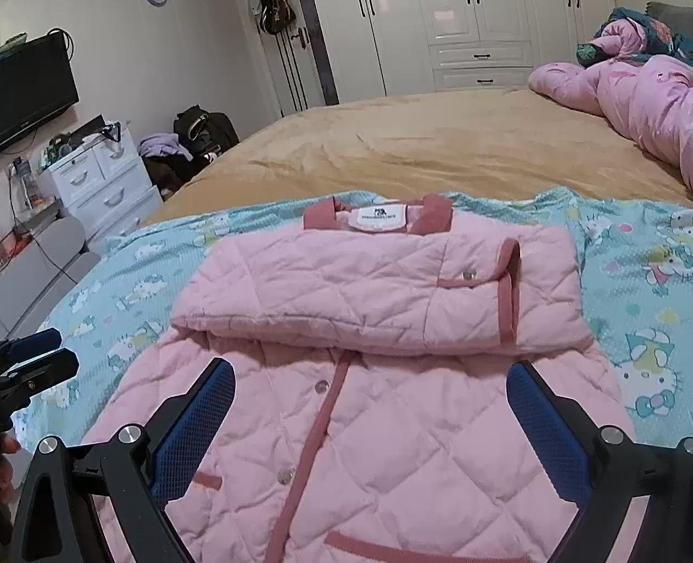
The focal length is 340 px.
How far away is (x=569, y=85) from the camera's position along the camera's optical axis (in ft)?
3.117

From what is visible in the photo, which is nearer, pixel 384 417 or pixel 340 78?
pixel 384 417

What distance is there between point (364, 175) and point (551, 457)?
2.423 feet

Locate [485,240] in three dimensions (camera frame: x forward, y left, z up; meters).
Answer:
(0.348, -0.153, 0.045)

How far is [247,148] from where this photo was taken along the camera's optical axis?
1.258 meters

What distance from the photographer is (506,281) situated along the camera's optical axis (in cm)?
30.0

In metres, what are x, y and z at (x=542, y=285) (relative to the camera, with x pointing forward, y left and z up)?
(0.314, -0.207, -0.006)

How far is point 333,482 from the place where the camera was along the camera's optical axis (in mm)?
229

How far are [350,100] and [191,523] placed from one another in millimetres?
2812

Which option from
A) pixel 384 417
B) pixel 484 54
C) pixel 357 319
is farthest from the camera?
pixel 484 54

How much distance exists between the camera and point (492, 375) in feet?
0.897

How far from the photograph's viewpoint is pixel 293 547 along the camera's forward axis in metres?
0.191

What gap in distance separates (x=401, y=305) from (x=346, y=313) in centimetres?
5.2

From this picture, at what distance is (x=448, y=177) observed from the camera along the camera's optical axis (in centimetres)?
65.2

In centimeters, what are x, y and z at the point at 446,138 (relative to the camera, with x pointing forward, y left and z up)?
(87.2, -28.2, 41.0)

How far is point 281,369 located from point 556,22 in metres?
2.820

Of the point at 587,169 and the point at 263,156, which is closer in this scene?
the point at 587,169

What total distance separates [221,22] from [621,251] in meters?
3.460

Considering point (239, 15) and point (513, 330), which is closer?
point (513, 330)

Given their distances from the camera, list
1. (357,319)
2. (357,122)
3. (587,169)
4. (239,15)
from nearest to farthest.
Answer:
(357,319), (587,169), (357,122), (239,15)

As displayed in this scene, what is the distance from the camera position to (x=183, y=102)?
6.969 feet

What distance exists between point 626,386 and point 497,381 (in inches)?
5.71

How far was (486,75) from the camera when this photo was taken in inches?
80.43
